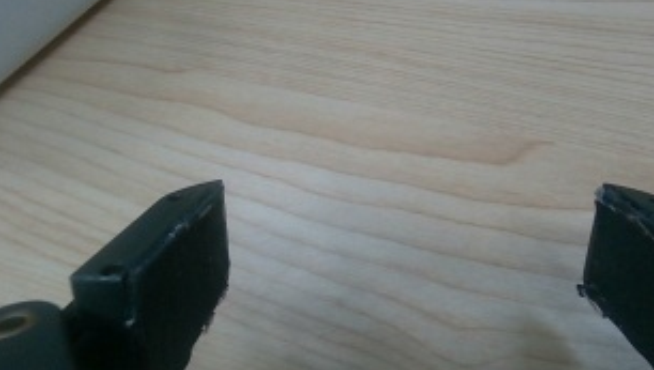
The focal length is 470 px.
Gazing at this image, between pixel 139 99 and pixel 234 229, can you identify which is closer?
pixel 234 229

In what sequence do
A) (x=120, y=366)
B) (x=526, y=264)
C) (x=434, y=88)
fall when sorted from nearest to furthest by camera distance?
(x=120, y=366) < (x=526, y=264) < (x=434, y=88)

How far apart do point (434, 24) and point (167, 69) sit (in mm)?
108

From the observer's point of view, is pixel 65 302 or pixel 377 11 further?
pixel 377 11

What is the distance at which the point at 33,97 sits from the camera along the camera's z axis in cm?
18.9

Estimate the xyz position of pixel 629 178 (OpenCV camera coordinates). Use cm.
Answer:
(8.9, -0.2, 13.0)

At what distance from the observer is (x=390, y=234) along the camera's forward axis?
5.12 inches

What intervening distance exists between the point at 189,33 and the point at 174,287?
157mm

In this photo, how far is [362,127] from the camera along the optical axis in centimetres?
15.6

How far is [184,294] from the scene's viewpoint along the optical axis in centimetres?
7.7

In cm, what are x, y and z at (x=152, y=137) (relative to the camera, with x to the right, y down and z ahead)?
(-6.0, -1.6, 16.6)

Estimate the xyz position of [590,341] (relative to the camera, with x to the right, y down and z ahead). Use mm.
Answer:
(62, 37, 105)

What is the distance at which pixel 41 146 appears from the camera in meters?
0.171

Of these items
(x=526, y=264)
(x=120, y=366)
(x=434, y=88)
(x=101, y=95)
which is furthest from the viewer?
(x=101, y=95)

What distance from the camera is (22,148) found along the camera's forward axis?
172mm

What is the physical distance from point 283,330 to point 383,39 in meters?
0.120

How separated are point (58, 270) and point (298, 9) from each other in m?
0.136

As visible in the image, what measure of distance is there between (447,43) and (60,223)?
147 millimetres

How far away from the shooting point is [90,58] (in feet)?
0.657

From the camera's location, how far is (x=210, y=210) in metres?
0.086

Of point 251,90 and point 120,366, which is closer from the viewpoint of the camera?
point 120,366

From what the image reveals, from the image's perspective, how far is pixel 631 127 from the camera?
0.462ft

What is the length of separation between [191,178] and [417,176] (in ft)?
0.236
